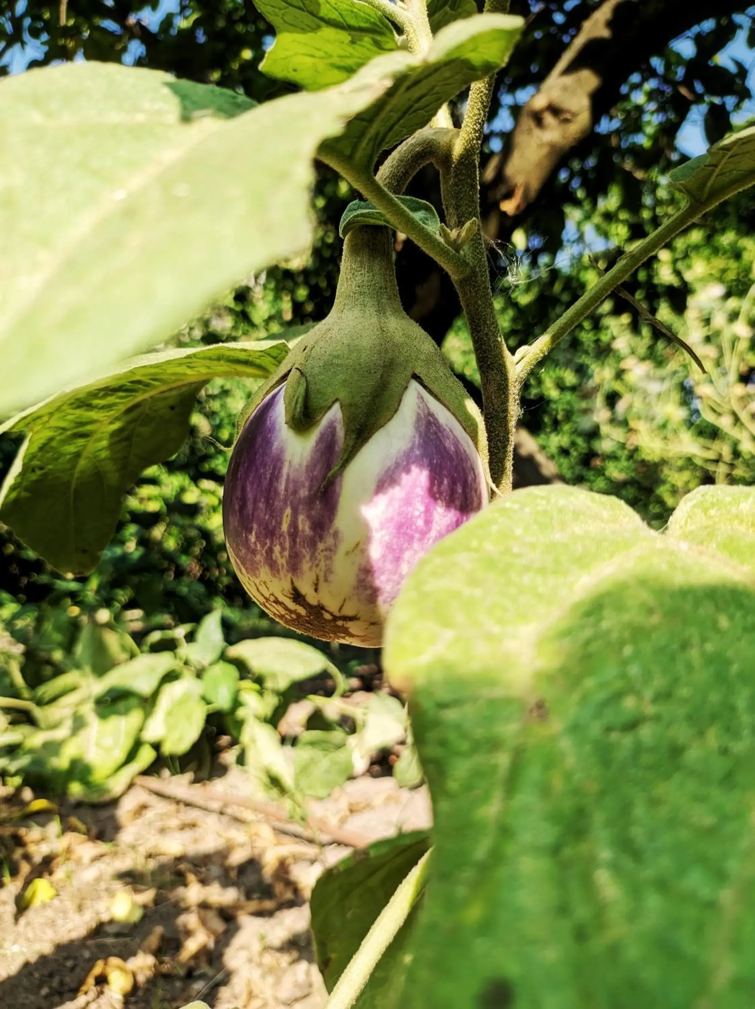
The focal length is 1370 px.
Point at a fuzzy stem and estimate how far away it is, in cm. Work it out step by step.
Position in the image: (397, 214)
Edge pixels: (326, 149), (463, 272)
Size in pixels = √((463 − 326)² + (272 − 149)²) = 184 px
True size ≈ 5.5 cm
Depth = focal length × true size / size in pixels = 1370 × 5.5 / 184 = 41.0 cm
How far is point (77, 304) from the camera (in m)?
0.282
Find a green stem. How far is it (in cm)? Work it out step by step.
Position in the image: (602, 290)
Edge pixels: (517, 370), (717, 201)
Size in pixels = √((717 − 517)² + (370 − 201)²) = 262 px
True size ≈ 9.0 cm
Depth = focal length × true size / size in pixels = 1370 × 9.0 / 262 = 47.1 cm
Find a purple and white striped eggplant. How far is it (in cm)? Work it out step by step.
Position in the image: (350, 461)
Edge pixels: (311, 634), (384, 228)
Size in pixels = √((384 − 311)² + (634 − 228)²) = 413 px
True size ≈ 13.1 cm
Depth = focal length × true size / size in pixels = 1370 × 13.1 / 413 = 43.5 cm
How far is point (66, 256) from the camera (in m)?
0.293
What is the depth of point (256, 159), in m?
0.294
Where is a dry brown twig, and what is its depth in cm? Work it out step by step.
Position in the image: (255, 807)
Edge pixels: (134, 779), (368, 844)
Size in pixels = √((368 − 134)² + (844 − 779)²) = 243 px
True size ≈ 26.9 cm
Depth = focal length × true size / size in pixels = 1370 × 26.9 / 243 = 151.7 cm
